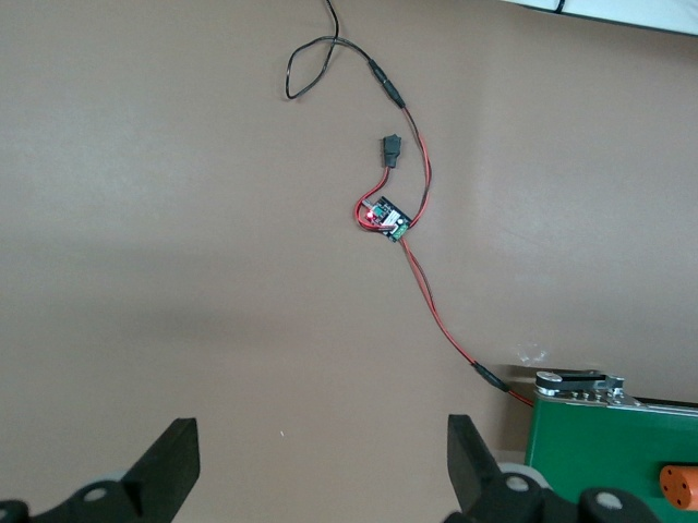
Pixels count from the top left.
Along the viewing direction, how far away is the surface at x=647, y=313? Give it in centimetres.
It's 55.3cm away.

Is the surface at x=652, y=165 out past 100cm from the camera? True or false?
false

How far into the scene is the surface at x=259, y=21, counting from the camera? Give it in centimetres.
Estimated at 50.0cm.

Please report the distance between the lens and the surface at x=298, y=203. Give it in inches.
Around 20.6in.

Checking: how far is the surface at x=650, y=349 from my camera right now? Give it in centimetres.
Estimated at 55.8cm.

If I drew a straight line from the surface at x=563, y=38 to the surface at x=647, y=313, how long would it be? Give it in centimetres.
36.8cm

